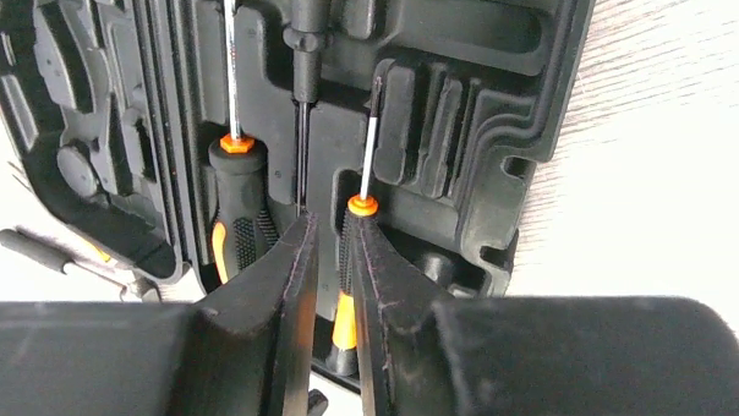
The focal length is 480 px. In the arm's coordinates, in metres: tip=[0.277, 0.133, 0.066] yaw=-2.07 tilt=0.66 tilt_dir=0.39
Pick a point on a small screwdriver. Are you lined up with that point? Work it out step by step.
Small screwdriver: pixel (362, 206)
Where the gripper would land if lowered straight down: (378, 185)
Gap right in the picture ≈ -0.005 m
Gap up in the picture ≈ -0.011 m
Picture right, in the arm's axes = (cos(yaw), sin(yaw)) = (cos(-2.07), sin(-2.07)) = (-0.479, -0.878)
Picture up, in the arm's axes = (-sin(yaw), cos(yaw)) = (0.878, -0.479)
Move = gap right × picture right + gap up × picture up = -0.005 × (-0.479, -0.878) + (-0.011) × (0.878, -0.479) = (-0.007, 0.010) m
Target = tip + move = (0.277, 0.133) + (-0.007, 0.010) = (0.270, 0.143) m
Distance to move = √((-0.007)² + 0.010²) = 0.012 m
Lined up (within 0.02 m)? 0.012 < 0.02, so yes
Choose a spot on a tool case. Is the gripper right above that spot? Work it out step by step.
Tool case: pixel (80, 4)
Where the gripper would land if lowered straight down: (378, 185)
Gap right in the picture ≈ -0.179 m
Gap up in the picture ≈ 0.047 m
Picture right, in the arm's axes = (cos(yaw), sin(yaw)) = (cos(-2.07), sin(-2.07)) = (-0.479, -0.878)
Picture up, in the arm's axes = (-sin(yaw), cos(yaw)) = (0.878, -0.479)
Move = gap right × picture right + gap up × picture up = -0.179 × (-0.479, -0.878) + 0.047 × (0.878, -0.479) = (0.127, 0.135) m
Target = tip + move = (0.277, 0.133) + (0.127, 0.135) = (0.404, 0.268) m
Distance to move = √(0.127² + 0.135²) = 0.185 m
Lined up (within 0.02 m)? 0.185 ≥ 0.02, so no
